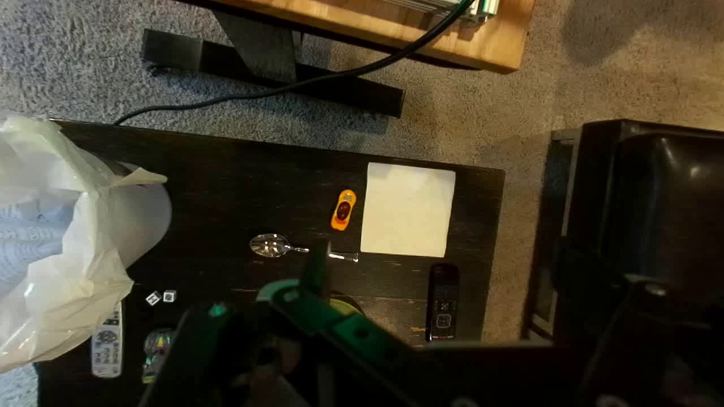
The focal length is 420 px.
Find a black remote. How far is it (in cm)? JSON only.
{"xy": [443, 289], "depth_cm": 78.4}
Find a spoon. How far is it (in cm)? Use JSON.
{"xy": [270, 245], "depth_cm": 74.0}
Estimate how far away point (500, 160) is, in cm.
122.9
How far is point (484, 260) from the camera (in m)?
0.808
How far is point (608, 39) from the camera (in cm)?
123.1
